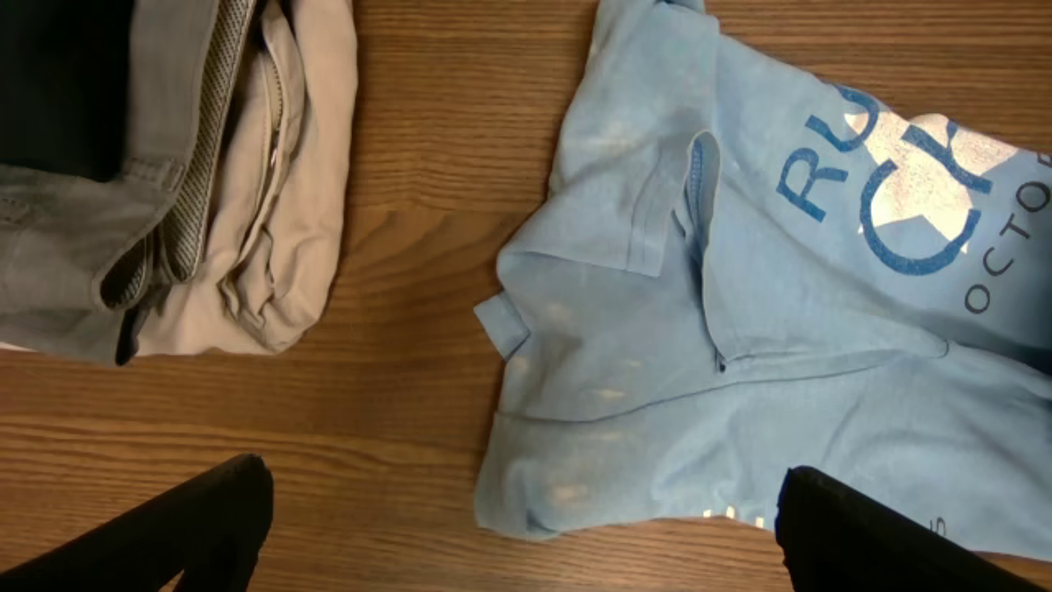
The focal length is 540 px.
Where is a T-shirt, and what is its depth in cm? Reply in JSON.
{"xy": [765, 314], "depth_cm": 25.2}
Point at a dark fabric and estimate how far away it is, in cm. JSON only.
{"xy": [63, 35], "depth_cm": 16.8}
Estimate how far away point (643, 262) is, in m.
0.24
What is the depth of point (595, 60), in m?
0.25
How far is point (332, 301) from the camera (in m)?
0.28
